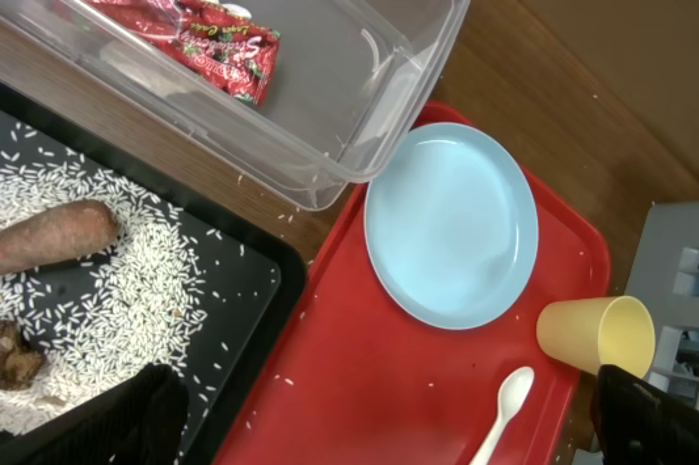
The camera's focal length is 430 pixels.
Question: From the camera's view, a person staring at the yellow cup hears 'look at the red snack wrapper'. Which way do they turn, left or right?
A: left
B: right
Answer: A

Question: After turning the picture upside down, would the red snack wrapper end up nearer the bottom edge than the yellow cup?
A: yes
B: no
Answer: A

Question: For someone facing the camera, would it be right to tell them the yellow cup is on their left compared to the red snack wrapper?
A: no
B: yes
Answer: B

